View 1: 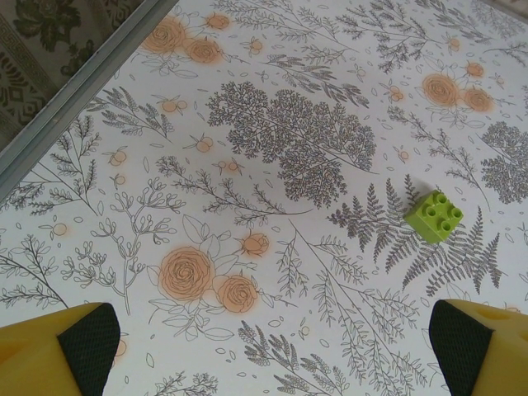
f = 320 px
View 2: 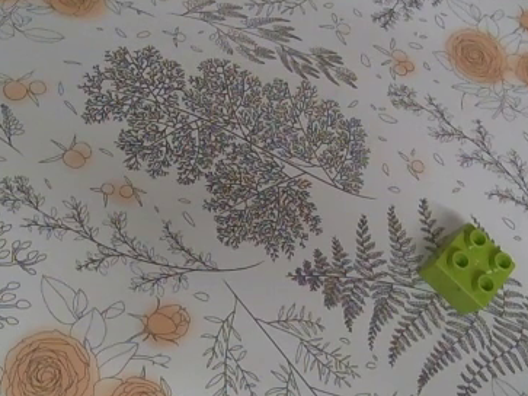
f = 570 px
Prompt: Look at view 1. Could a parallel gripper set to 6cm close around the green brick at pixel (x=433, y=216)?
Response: yes

